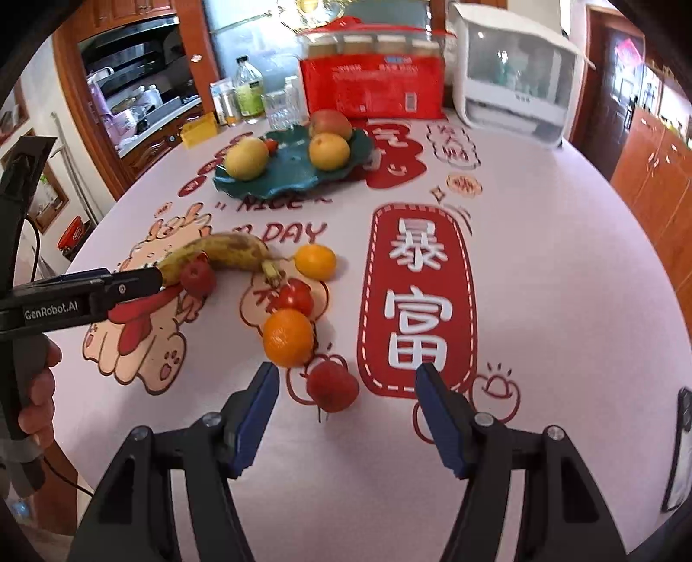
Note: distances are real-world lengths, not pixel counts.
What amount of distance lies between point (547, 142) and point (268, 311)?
2.078ft

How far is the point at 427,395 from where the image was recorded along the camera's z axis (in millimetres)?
103

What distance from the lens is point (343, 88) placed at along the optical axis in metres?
0.400

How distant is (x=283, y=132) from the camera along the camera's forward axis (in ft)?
1.309

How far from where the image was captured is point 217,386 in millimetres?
181

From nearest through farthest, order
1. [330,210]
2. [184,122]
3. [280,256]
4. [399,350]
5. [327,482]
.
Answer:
[327,482]
[399,350]
[280,256]
[330,210]
[184,122]

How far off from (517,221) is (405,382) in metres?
0.234

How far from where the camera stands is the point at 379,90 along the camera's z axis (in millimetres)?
399

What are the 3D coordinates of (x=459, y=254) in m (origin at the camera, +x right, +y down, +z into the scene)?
(0.106, -0.041, 0.233)

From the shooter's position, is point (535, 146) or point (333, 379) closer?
point (333, 379)

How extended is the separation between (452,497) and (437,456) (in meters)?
0.033

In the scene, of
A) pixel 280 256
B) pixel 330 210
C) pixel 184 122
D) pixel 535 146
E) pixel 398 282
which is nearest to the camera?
pixel 398 282

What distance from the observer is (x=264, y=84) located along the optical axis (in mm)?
518

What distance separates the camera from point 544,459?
0.175ft

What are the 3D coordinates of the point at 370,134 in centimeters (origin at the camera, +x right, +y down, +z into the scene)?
(4.2, -29.5, 41.0)

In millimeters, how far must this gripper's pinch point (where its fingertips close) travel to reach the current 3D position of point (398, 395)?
60

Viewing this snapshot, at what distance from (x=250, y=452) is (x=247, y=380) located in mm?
116

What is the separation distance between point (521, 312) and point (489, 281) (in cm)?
4.1

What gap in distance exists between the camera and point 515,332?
0.601ft

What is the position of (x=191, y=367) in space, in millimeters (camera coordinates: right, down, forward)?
(-132, 59, 191)

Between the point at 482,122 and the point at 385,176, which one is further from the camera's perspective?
the point at 482,122

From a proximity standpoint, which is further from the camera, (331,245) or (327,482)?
(331,245)

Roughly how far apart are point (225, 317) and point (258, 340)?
0.042 metres

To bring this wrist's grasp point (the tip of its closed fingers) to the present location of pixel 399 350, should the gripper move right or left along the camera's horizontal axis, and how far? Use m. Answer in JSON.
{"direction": "right", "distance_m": 0.037}

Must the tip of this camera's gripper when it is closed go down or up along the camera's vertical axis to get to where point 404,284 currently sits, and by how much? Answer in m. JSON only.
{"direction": "up", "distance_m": 0.048}

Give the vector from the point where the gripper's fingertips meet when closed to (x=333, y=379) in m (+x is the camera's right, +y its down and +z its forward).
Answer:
(-0.009, 0.012, 0.023)

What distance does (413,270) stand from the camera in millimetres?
226
